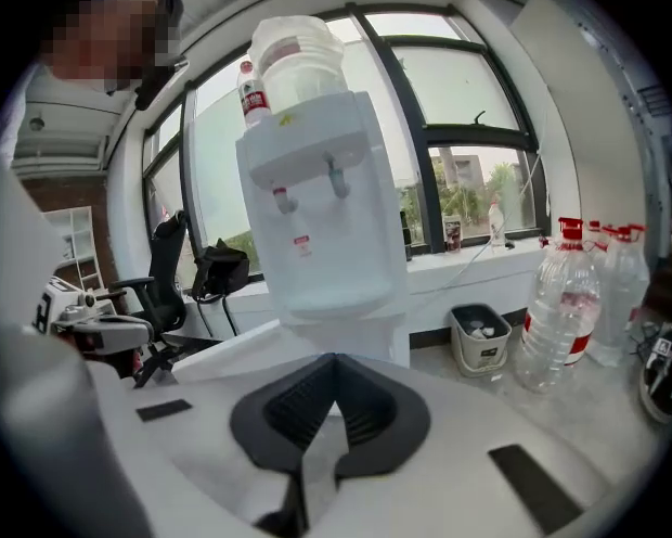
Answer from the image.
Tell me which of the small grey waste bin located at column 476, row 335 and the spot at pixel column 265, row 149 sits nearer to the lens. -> The spot at pixel column 265, row 149
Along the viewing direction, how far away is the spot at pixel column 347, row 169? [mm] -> About 273 millimetres
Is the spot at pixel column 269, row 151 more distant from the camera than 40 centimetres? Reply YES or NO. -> NO
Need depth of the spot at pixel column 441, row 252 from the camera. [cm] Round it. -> About 78 centimetres
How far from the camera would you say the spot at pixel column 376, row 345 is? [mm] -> About 375 millimetres
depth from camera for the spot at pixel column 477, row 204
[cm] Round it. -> About 78 centimetres
